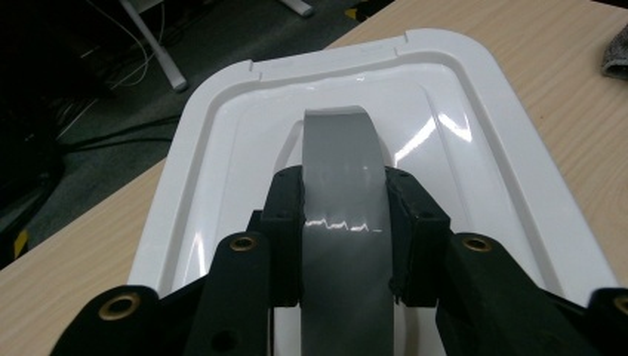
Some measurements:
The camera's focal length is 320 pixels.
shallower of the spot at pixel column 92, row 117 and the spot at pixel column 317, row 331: The spot at pixel column 317, row 331
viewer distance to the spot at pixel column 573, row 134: 27 centimetres
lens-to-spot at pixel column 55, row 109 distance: 177 centimetres
